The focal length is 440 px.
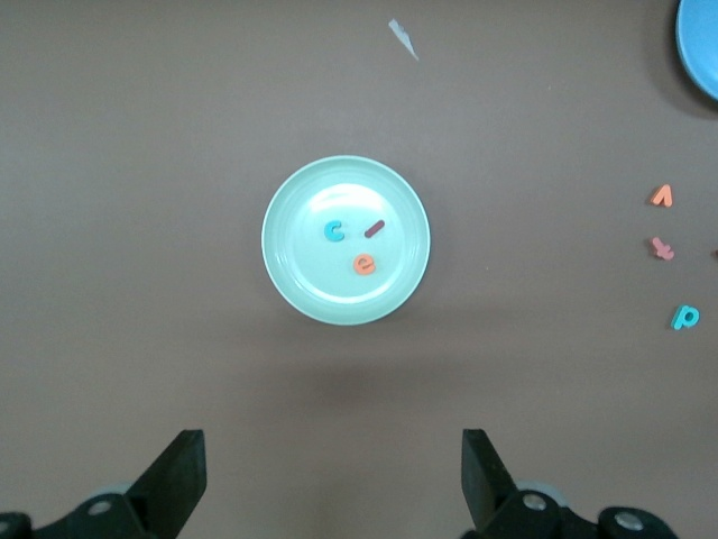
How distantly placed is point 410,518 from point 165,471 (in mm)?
543

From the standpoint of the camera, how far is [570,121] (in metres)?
0.514

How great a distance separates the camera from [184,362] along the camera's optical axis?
55.6 centimetres

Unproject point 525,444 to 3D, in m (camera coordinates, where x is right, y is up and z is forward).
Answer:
(0.212, -0.221, 0.562)

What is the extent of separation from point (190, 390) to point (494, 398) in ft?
1.286

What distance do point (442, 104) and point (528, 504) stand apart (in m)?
0.487

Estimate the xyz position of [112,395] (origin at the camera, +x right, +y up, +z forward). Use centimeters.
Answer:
(-32.6, -15.8, 56.3)

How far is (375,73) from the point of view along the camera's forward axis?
0.511 m

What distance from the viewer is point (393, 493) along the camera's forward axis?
573 millimetres

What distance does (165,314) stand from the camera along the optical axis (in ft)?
1.801

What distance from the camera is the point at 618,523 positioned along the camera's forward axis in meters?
0.095

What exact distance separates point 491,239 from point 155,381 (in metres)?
0.464

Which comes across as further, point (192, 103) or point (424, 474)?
point (424, 474)

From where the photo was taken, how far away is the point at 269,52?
50.9 centimetres

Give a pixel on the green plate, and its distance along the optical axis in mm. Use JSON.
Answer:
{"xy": [325, 281], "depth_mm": 534}

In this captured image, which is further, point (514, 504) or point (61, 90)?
point (61, 90)

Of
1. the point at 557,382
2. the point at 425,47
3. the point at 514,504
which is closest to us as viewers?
the point at 514,504

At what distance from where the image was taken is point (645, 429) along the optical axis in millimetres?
558
